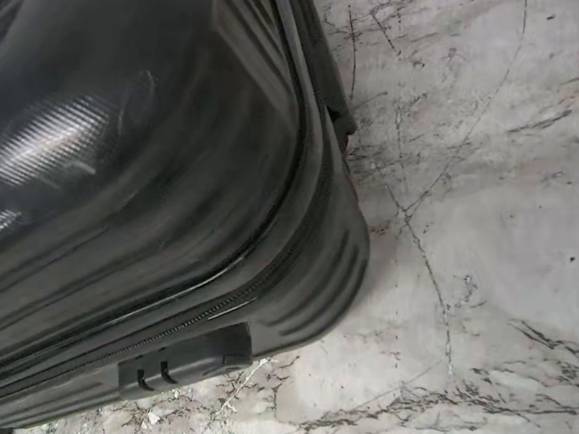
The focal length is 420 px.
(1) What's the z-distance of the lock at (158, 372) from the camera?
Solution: around 8.4 inches
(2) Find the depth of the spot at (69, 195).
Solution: around 4.4 inches
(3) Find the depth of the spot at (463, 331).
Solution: around 9.4 inches
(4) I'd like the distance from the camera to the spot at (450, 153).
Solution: around 11.3 inches
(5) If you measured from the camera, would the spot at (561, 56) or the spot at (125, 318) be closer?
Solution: the spot at (125, 318)
